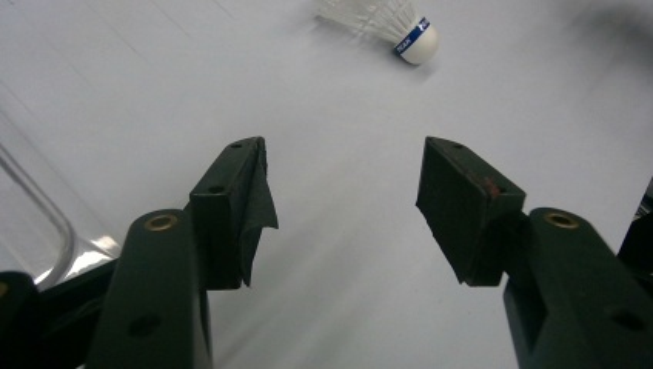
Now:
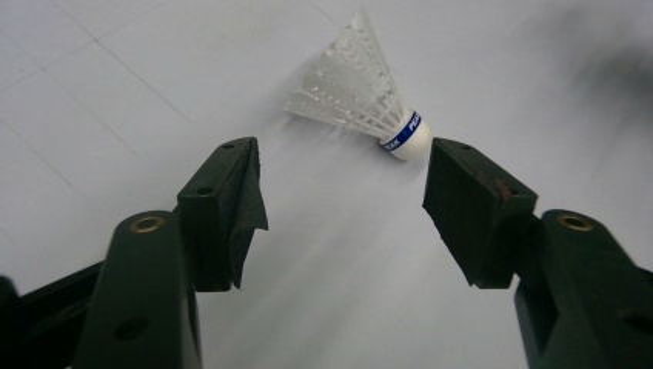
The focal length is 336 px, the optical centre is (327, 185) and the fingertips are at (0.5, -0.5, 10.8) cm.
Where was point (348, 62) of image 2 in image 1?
out of view
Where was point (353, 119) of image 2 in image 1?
[371, 22]
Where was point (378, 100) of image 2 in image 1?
[393, 5]
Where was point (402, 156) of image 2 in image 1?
[413, 58]
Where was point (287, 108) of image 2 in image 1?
[314, 15]
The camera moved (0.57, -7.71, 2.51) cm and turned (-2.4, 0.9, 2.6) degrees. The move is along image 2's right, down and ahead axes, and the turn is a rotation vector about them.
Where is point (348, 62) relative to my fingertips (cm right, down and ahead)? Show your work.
Match in image 1: out of view, so can't triangulate
Estimated depth ~ 14.9 cm
Right of the camera = (x - centre x) * depth / focal length = (348 - 327) * 14.9 / 336 = 0.9 cm
Down from the camera = (y - centre y) * depth / focal length = (62 - 185) * 14.9 / 336 = -5.5 cm
Offset = (right, down, depth) - fingertips = (0.9, -5.5, 14.9) - (0.5, -0.5, 10.8) = (0.4, -5.0, 4.1) cm
Between the fingers? no
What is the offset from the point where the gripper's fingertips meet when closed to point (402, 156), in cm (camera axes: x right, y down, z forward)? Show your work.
Match in image 1: (413, 58)
Lens distortion: small
Corrected for the turn = (413, 58) rotated by (2.4, -0.9, -2.6) degrees = (403, 38)
Shift in y = 38 - 156 = -118 px
Pixels from centre = 38 - 185 = -147 px
Depth = (focal length * move down - pixels from centre * move ahead) / shift = (336 * (-7.71) - (-147) * 2.51) / (-118) = (-2590.56 - (-368.97)) / (-118) = -2221.59 / (-118) = 18.8 cm
Right of the camera = (x - centre x) * depth / focal length = (402 - 327) * 18.8 / 336 = 4.2 cm
Down from the camera = (y - centre y) * depth / focal length = (156 - 185) * 18.8 / 336 = -1.6 cm
Offset = (right, down, depth) - fingertips = (4.2, -1.6, 18.8) - (0.5, -0.5, 10.8) = (3.7, -1.1, 8.0) cm
Between the fingers? no
